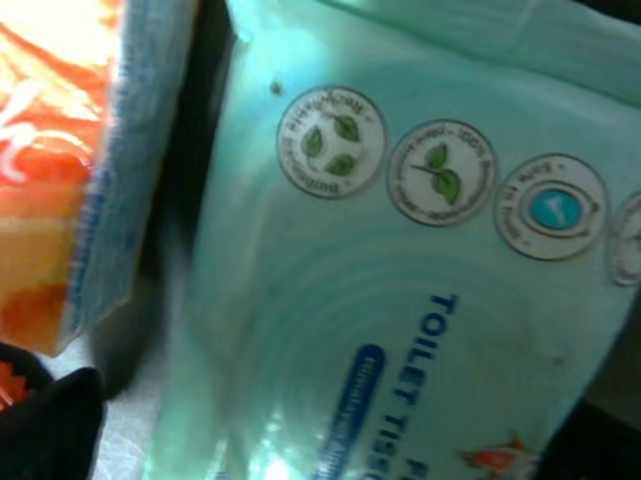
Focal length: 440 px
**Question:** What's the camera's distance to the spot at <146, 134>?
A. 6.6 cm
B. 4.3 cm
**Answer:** A

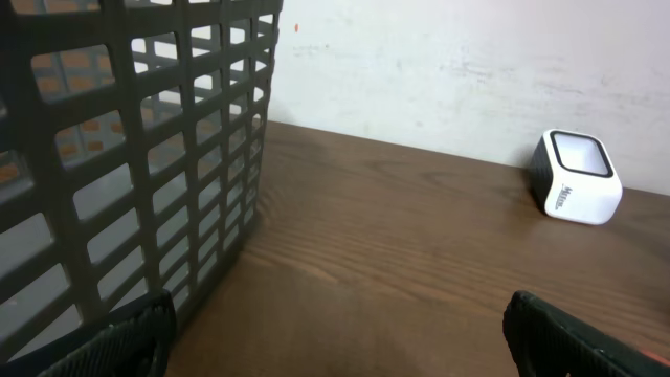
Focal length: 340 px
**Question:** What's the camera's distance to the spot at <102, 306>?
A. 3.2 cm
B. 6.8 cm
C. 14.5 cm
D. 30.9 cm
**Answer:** C

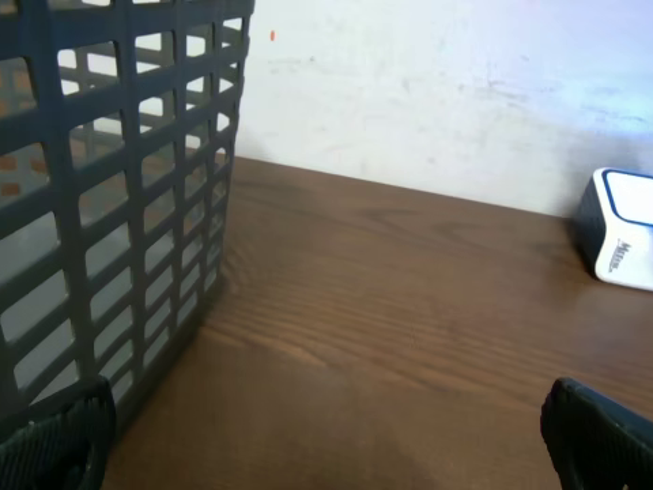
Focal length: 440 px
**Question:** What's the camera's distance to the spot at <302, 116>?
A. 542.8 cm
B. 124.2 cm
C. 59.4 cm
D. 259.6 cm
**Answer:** C

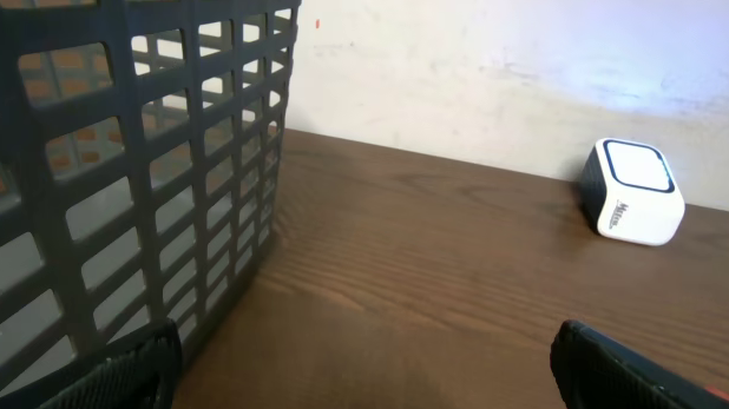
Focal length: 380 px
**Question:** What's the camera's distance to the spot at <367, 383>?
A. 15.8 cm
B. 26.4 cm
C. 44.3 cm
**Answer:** B

